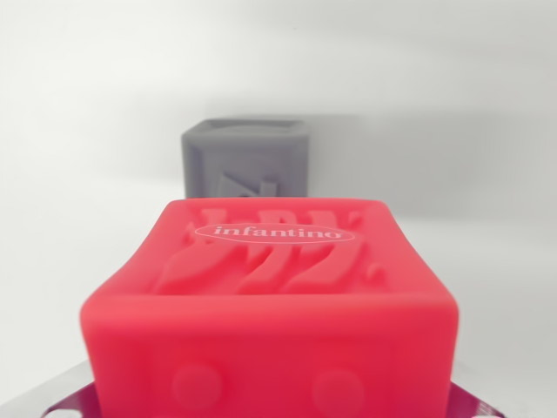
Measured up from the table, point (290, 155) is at five centimetres.
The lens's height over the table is twenty-four centimetres.
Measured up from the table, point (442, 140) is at zero centimetres.
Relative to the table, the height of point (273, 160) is five centimetres.
